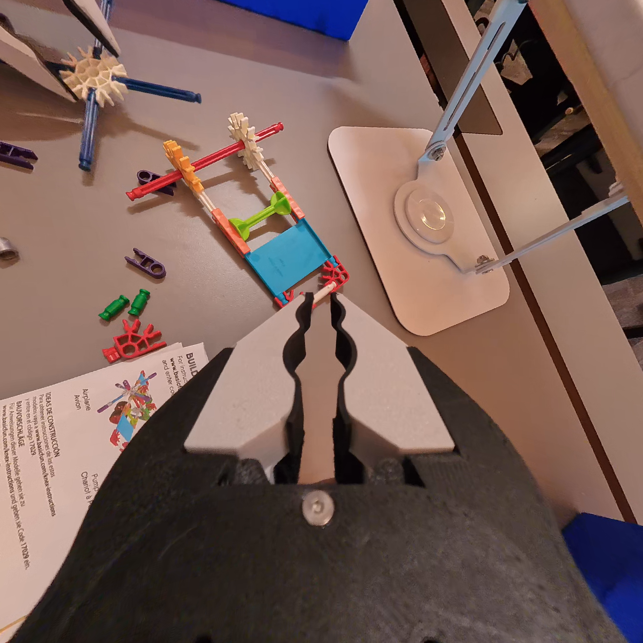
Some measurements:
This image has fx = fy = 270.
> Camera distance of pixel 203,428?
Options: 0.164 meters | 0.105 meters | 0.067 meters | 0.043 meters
0.067 meters
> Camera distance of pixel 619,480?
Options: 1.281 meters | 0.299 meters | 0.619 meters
0.299 meters
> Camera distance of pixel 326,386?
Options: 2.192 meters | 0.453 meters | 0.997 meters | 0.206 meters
0.206 meters
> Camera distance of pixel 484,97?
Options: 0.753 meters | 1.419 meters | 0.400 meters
0.400 meters
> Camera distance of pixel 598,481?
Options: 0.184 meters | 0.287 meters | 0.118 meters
0.287 meters
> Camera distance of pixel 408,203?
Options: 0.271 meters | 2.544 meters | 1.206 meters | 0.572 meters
0.271 meters
